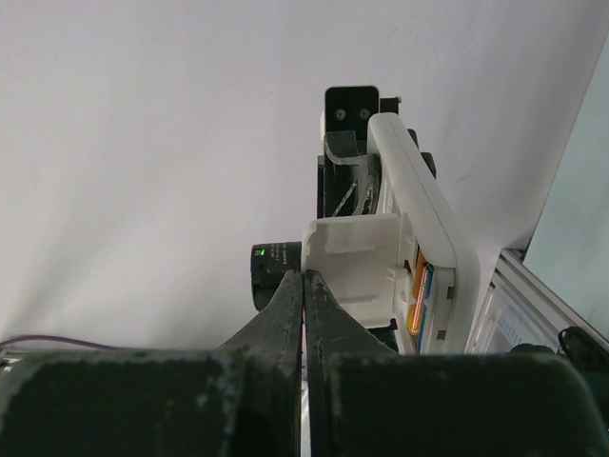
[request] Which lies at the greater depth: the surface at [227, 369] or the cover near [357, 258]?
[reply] the cover near [357, 258]
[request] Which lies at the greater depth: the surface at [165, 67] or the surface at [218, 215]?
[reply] the surface at [218, 215]
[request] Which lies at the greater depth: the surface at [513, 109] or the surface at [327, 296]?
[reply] the surface at [513, 109]
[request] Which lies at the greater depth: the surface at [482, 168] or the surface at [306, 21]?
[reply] the surface at [482, 168]
